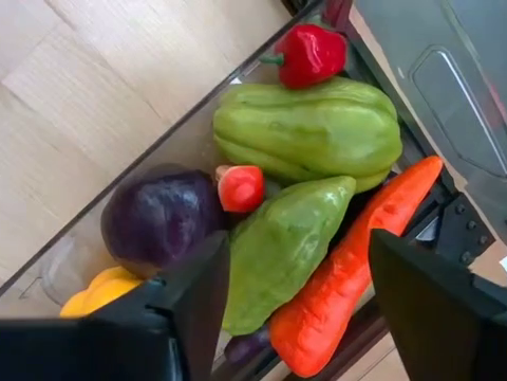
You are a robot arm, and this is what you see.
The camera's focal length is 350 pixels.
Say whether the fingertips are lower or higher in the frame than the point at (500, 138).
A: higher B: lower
B
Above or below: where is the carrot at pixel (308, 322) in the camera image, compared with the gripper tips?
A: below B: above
A
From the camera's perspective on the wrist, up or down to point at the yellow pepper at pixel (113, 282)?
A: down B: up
A
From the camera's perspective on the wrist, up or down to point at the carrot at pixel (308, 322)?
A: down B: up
A
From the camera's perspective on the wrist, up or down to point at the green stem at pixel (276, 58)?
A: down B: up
B
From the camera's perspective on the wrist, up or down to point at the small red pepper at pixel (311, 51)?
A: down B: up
B
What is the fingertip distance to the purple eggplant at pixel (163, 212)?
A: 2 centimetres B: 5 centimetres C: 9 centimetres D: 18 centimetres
C
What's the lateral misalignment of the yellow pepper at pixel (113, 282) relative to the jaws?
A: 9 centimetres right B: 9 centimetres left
B
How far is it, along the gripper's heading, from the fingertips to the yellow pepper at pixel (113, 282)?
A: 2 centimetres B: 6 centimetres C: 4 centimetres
B
